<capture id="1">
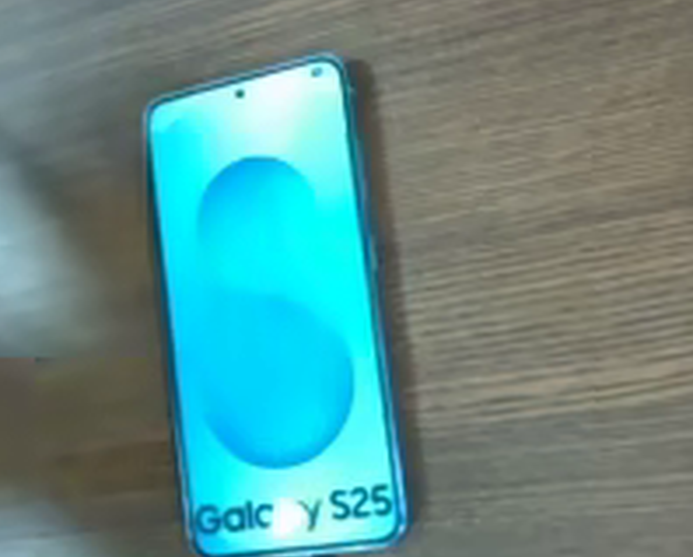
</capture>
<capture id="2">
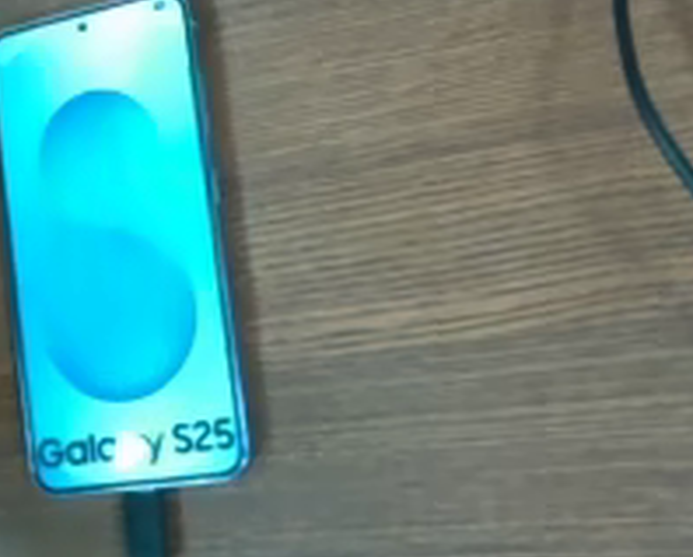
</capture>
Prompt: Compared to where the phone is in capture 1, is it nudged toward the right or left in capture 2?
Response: Left

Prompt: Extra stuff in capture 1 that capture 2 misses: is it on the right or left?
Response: Left

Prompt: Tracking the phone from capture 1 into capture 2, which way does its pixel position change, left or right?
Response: Left

